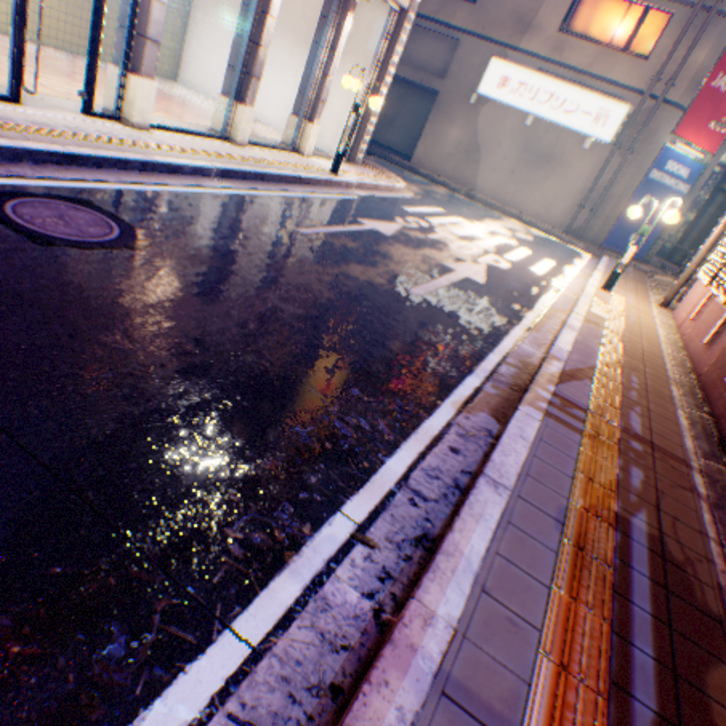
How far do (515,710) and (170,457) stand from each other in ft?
6.81

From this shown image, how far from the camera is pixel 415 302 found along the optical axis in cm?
722

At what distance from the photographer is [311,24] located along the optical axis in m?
15.9

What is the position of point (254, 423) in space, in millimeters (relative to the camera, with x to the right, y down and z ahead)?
(-746, 418, 3419)

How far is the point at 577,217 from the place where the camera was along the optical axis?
23448mm

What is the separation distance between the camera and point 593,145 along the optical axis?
74.0 feet

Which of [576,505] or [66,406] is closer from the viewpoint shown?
[66,406]

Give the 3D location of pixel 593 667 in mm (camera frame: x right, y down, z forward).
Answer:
(1093, 1457, 2474)

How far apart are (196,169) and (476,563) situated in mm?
7852

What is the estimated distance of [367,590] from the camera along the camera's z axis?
2.58 m

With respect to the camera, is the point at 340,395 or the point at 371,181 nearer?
the point at 340,395

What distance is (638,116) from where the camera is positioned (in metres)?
21.7

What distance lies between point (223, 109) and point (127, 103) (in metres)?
2.90

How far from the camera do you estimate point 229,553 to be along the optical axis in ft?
8.04

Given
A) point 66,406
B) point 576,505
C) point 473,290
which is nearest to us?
point 66,406

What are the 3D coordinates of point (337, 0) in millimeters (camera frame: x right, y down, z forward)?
(-663, -8699, 12682)

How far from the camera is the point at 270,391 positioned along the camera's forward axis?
12.6 ft

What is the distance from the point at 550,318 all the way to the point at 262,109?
1292cm

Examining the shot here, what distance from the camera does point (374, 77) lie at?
50.8ft

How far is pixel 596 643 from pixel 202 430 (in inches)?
96.8

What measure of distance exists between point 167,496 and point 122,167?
6.23 m

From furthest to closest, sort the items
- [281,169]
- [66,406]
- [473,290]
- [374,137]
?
1. [374,137]
2. [281,169]
3. [473,290]
4. [66,406]

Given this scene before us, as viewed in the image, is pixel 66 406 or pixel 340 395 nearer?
pixel 66 406
